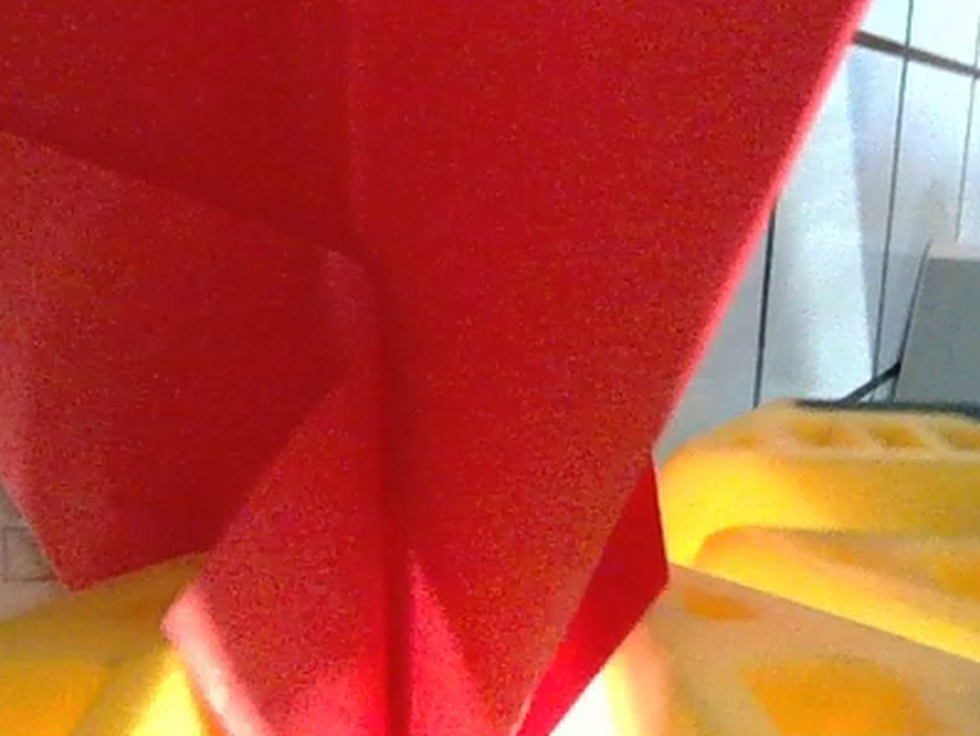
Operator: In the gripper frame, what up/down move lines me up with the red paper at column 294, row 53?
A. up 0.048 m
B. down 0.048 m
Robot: A.
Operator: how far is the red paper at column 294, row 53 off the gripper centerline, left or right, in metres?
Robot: left 0.012 m
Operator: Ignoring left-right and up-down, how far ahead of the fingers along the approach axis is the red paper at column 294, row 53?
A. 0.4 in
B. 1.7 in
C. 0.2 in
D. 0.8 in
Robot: D.
